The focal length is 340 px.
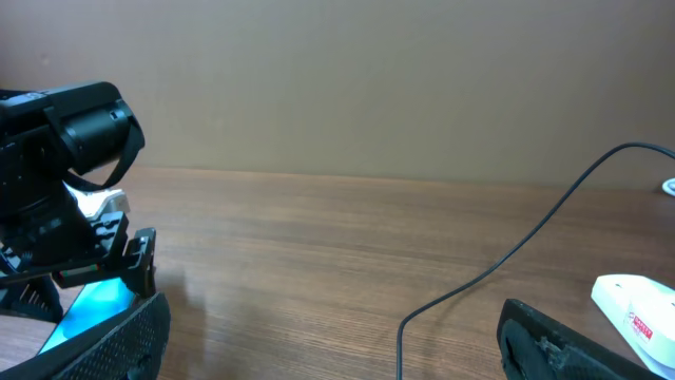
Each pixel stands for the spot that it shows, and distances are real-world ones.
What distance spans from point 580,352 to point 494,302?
0.307 m

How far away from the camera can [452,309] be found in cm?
33.5

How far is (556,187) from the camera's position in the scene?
55.0cm

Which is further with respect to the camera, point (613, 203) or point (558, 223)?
point (613, 203)

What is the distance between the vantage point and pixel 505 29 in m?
0.484

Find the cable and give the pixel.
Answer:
(464, 286)

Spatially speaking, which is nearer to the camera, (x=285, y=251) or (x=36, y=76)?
(x=285, y=251)

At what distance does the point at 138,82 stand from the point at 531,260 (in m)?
0.759

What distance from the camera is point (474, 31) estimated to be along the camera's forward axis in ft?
1.627

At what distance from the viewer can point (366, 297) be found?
0.359 m

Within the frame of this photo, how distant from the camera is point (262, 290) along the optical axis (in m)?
0.379

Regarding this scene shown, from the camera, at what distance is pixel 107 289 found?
33.9 cm

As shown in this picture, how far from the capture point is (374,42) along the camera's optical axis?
540 mm

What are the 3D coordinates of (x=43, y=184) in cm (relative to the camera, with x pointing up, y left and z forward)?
(0.4, 22.2, 25.9)

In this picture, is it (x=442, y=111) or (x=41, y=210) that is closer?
(x=41, y=210)

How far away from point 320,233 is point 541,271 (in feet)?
0.886

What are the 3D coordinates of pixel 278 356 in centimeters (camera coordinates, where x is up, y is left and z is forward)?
(-14.7, 4.9, 30.0)

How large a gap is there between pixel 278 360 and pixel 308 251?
6.27 inches
